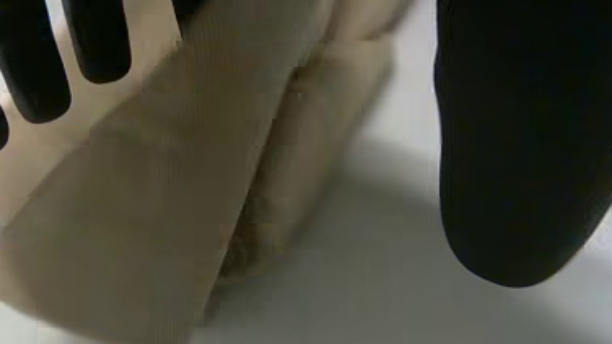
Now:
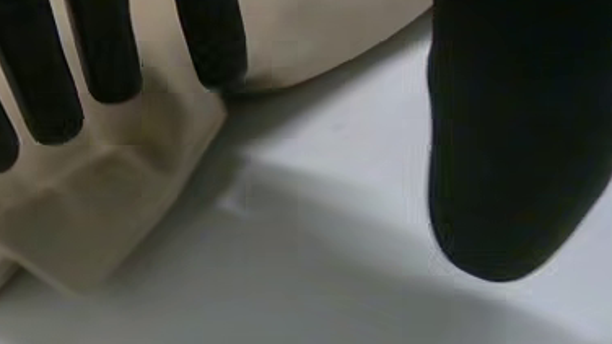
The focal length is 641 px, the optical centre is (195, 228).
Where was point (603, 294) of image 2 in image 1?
out of view
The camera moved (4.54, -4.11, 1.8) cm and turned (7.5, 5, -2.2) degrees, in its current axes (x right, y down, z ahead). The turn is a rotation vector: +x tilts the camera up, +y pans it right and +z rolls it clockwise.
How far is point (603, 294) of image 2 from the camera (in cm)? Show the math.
Match in image 1: out of view, so can't triangulate
Depth by eye ~ 20.4 cm
